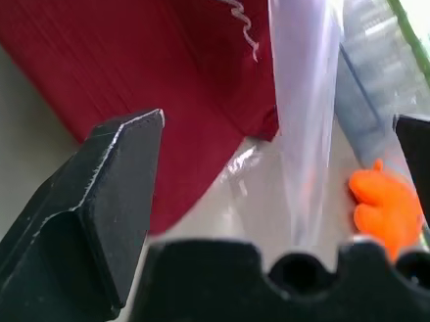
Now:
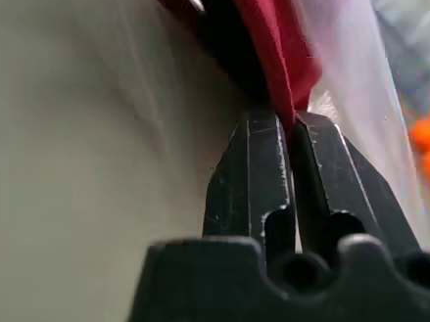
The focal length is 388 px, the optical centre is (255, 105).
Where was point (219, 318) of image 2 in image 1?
on the gripper
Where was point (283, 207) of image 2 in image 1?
on the gripper
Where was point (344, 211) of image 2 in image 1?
on the gripper
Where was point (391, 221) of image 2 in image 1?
on the gripper
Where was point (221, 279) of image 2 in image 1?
on the gripper
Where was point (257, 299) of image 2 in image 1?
on the gripper
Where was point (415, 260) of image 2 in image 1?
on the gripper
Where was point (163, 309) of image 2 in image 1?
on the gripper
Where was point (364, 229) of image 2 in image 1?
on the gripper
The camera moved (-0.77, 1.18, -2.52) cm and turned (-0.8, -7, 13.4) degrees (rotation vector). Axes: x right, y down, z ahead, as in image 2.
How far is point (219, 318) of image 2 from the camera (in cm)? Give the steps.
In image 1: it moves with the camera, so can't triangulate
Depth ≈ 4.8 cm
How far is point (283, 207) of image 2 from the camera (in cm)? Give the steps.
In image 1: it moves with the camera, so can't triangulate
Depth ≈ 6.6 cm
